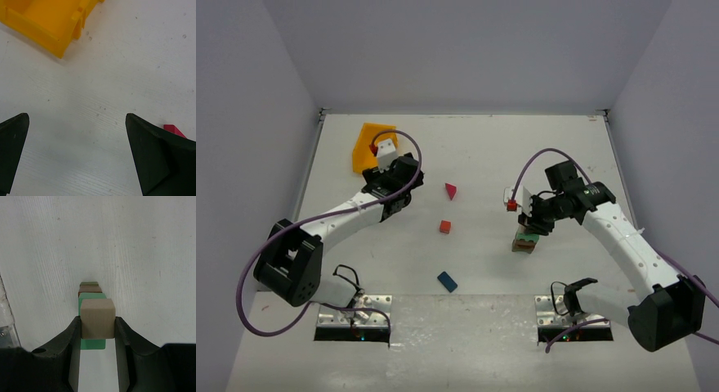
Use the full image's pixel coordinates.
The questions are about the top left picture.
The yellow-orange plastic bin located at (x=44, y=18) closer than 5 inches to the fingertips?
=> no
